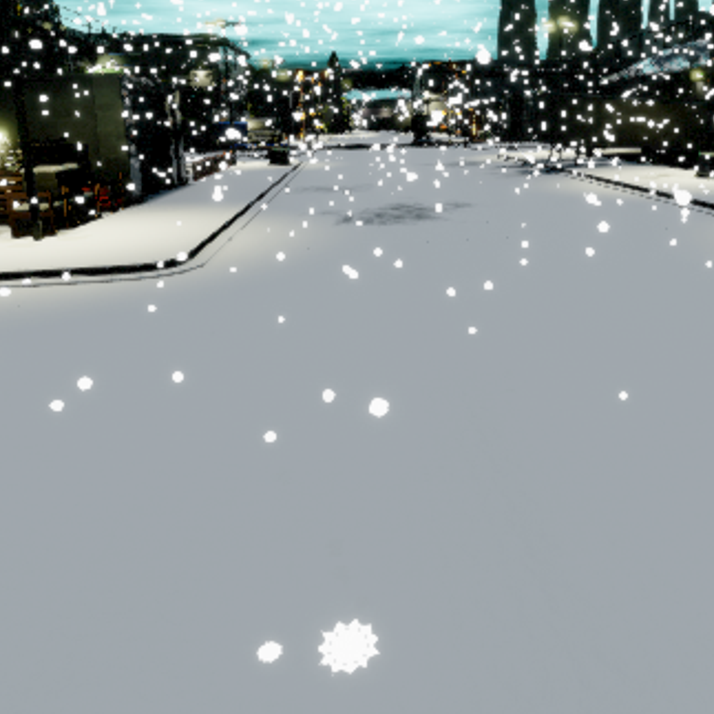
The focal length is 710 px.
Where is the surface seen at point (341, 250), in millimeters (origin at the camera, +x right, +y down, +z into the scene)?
(-296, -2760, 17979)

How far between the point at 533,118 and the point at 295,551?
1374 inches

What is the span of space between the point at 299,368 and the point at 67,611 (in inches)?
186

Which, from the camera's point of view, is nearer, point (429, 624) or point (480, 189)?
point (429, 624)

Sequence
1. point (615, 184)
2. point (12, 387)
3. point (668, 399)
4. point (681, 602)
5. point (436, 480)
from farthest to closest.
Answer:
point (615, 184) → point (12, 387) → point (668, 399) → point (436, 480) → point (681, 602)

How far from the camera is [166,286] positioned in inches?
603

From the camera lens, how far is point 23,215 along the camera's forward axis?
21067 millimetres

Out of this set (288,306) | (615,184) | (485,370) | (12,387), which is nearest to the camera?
(485,370)

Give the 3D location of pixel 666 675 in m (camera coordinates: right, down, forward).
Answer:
(1.82, 1.82, 4.19)

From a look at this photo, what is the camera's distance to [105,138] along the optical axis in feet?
89.7

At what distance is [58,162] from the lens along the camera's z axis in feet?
88.6

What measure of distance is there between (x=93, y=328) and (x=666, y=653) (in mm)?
10473

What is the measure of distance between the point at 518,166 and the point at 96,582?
135 ft

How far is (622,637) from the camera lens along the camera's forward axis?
4.51 metres

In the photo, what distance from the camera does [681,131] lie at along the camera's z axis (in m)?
36.2

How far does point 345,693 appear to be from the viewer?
4479mm

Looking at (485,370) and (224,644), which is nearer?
(224,644)

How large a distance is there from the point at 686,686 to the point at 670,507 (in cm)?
191

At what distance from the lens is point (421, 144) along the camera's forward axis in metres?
75.6

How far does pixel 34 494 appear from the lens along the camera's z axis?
7.22 metres

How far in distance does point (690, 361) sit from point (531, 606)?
5.27m

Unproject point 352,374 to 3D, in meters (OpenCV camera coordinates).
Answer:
(0.01, 0.17, 9.44)

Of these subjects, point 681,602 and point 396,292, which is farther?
point 396,292
